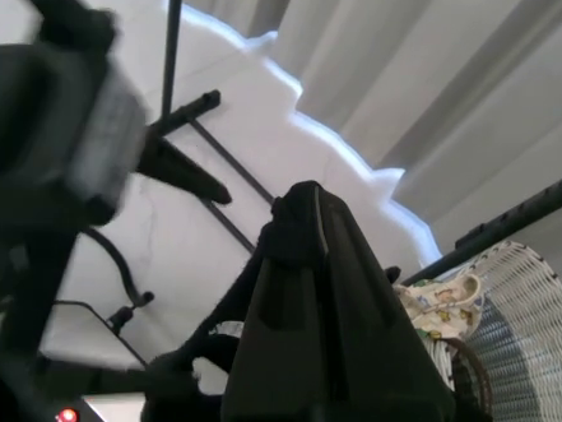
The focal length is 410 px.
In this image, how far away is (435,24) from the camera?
93.5 cm

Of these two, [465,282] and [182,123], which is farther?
[182,123]

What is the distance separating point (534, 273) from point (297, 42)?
86.8 centimetres

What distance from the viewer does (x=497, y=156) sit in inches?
38.89

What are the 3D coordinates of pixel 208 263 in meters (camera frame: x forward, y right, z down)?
(1.014, -0.180, 0.129)

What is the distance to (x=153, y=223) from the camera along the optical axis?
1.02 meters

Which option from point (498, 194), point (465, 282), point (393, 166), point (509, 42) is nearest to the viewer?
point (465, 282)

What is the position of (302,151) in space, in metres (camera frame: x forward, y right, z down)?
(1.258, 0.065, -0.183)

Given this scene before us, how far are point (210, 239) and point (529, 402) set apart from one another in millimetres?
761

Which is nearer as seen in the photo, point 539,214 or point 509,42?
point 539,214

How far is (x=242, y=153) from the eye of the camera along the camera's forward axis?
3.916 feet

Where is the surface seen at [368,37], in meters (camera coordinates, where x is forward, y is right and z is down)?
(1.056, 0.225, -0.445)

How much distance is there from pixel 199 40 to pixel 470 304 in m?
1.16

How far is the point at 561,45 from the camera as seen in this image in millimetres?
795

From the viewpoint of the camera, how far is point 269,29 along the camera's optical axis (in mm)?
1350

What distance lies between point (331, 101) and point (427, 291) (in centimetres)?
78.6

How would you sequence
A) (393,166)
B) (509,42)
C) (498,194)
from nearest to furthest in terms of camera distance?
(509,42) → (498,194) → (393,166)

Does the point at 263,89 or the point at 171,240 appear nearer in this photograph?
the point at 171,240

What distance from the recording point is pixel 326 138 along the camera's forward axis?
1.30 meters

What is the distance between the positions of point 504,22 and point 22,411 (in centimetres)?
110.5

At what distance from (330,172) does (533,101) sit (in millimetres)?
554

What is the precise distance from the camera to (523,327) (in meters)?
0.79

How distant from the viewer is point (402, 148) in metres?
1.18
